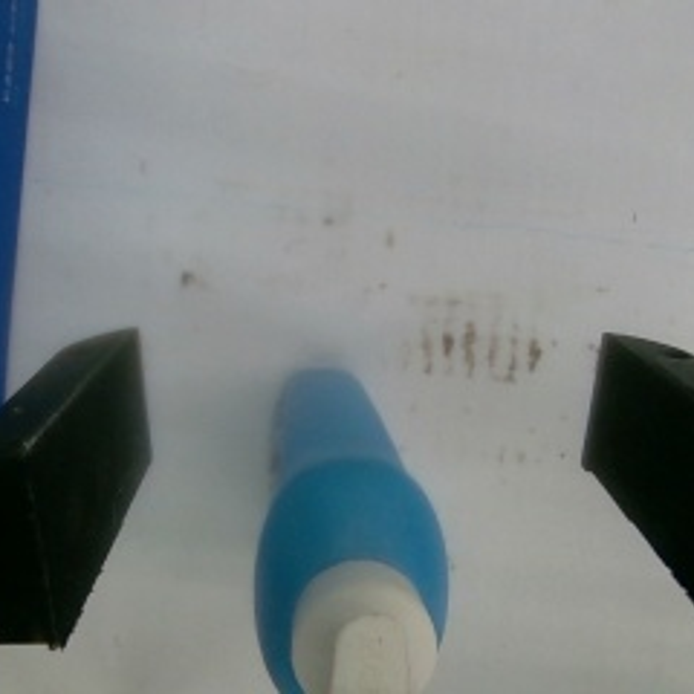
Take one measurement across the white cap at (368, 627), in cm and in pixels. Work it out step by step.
True span ≈ 3.0 cm
Endpoints: (296, 627), (432, 627)
Span in pixels = 432 - 296 = 136 px
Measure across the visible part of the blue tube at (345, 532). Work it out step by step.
True span ≈ 4.6 cm
Endpoints: (264, 532), (440, 532)
Span in pixels = 440 - 264 = 176 px
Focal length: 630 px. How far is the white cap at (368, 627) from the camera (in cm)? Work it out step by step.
Distance from the camera = focal length × true span / span in pixels = 630 × 3.0 / 136 = 13.9 cm
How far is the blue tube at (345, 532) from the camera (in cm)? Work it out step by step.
Distance from the camera = focal length × true span / span in pixels = 630 × 4.6 / 176 = 16.5 cm
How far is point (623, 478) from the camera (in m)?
0.097
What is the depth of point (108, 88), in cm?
29.8
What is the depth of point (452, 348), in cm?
32.0
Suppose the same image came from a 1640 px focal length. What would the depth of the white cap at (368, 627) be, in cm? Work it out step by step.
Distance from the camera = focal length × true span / span in pixels = 1640 × 3.0 / 136 = 36.2 cm
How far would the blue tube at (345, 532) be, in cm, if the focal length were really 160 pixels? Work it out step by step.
Distance from the camera = focal length × true span / span in pixels = 160 × 4.6 / 176 = 4.2 cm
